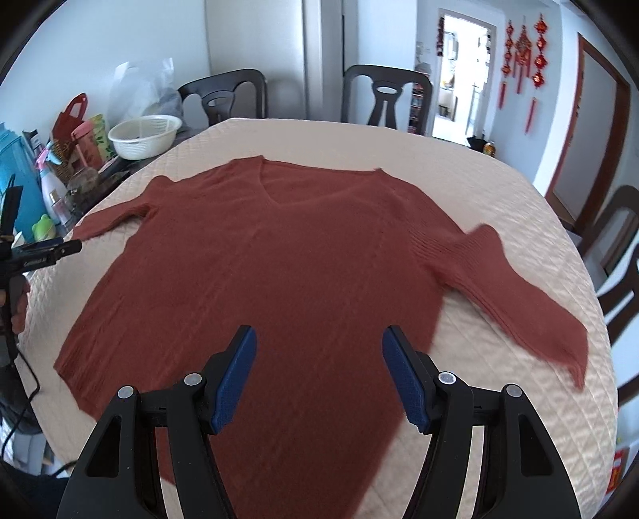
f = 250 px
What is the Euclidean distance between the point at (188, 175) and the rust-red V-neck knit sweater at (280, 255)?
29 centimeters.
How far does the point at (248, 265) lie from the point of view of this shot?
21 centimeters.
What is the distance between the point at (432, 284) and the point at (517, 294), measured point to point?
9 centimeters.
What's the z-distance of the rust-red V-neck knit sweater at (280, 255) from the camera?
21 centimeters.
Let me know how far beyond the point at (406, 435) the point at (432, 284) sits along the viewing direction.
7 centimeters.
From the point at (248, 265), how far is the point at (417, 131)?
100 centimeters.
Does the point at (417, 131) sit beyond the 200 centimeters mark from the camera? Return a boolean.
False
